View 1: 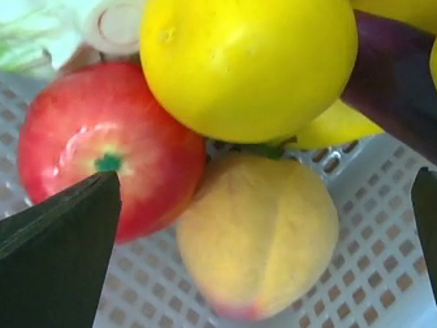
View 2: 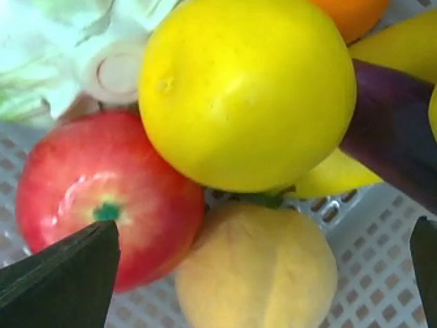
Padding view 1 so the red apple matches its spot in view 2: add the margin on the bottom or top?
top
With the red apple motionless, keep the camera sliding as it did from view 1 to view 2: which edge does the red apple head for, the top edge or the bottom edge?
the bottom edge
